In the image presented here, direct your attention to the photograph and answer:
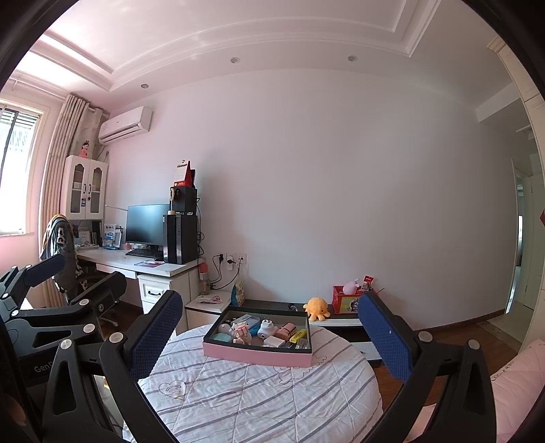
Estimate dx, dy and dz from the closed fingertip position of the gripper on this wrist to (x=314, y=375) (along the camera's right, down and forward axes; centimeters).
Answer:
(10.9, 29.9, 27.8)

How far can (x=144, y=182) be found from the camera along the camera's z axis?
1854 millimetres

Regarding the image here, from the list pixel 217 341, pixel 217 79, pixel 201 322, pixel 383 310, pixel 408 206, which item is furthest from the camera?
pixel 217 79

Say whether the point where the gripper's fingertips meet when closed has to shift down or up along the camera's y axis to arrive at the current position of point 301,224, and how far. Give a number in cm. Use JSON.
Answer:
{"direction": "up", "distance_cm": 11.2}

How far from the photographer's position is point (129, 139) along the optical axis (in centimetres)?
189.4

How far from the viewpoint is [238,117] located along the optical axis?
170.6 cm

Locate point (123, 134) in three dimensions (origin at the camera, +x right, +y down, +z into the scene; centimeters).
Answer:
(-166.7, -114.2, 179.5)

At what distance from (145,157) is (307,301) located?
2127mm

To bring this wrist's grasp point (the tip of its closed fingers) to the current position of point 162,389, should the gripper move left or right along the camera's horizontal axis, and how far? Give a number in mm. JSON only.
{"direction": "left", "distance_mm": 226}

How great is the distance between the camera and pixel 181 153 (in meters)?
1.788

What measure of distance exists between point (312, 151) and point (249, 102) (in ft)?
2.571

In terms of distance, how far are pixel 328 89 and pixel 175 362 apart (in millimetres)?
2197

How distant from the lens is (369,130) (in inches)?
61.12

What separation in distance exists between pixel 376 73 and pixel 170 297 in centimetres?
246.6

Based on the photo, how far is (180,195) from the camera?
1488 millimetres

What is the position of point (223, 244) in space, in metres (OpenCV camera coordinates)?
(-0.377, 0.092, 1.741)

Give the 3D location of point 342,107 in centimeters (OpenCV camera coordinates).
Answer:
(66.9, -114.6, 157.8)

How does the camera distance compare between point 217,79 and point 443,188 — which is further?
point 217,79

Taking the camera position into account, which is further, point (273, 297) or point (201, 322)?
point (273, 297)

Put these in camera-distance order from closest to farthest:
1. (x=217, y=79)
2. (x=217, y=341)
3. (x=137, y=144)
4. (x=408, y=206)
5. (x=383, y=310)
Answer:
1. (x=383, y=310)
2. (x=217, y=341)
3. (x=408, y=206)
4. (x=217, y=79)
5. (x=137, y=144)

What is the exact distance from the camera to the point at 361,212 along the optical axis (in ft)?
5.203

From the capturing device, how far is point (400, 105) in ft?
4.874

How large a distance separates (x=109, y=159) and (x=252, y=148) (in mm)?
1871

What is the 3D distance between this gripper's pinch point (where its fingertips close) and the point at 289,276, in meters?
1.587

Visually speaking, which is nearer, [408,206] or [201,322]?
[201,322]

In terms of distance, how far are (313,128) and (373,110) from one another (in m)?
0.644

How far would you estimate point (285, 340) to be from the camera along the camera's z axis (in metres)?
0.551
